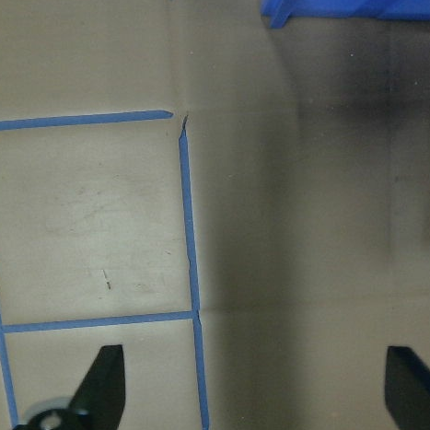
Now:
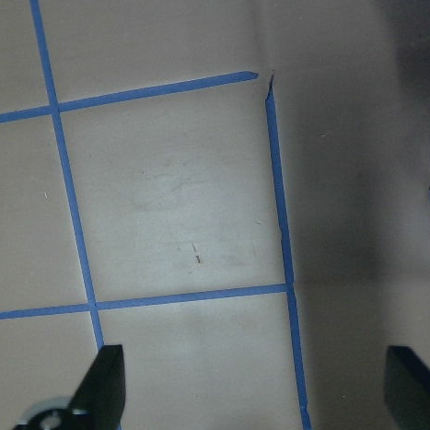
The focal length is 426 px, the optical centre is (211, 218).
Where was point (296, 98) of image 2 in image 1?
[207, 138]
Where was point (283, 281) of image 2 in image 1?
[189, 308]
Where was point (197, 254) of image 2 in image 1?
[108, 280]
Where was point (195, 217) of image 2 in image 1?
[107, 245]
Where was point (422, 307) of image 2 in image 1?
[313, 335]
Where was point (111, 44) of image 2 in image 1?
[30, 71]
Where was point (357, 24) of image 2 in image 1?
[265, 77]
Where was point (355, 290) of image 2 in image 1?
[255, 318]
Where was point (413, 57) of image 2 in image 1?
[312, 111]
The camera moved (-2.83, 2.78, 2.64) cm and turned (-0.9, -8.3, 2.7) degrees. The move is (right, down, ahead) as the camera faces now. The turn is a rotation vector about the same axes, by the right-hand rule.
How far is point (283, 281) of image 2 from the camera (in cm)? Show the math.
Same point in image 1: (189, 308)
Lens distortion: small
Without the rotation = (189, 308) rotated by (0.9, 8.3, -2.7) degrees = (255, 301)
Disparity in x = 255 - 283 = -28 px
Pixels from centre = 255 - 211 = 44 px
Depth = (focal length * move right - pixels from centre * move ahead) / disparity = (426 * (-2.83) - 44 * 2.64) / (-28) = (-1205.58 - 116.16) / (-28) = -1321.74 / (-28) = 47.2 cm
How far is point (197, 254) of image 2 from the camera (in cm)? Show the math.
Same point in image 1: (108, 280)
Lens distortion: small
Without the rotation = (108, 280) rotated by (0.9, 8.3, -2.7) degrees = (174, 275)
Disparity in x = 174 - 197 = -23 px
Pixels from centre = 174 - 211 = -37 px
Depth = (focal length * move right - pixels from centre * move ahead) / disparity = (426 * (-2.83) - (-37) * 2.64) / (-23) = (-1205.58 - (-97.68)) / (-23) = -1107.9 / (-23) = 48.2 cm
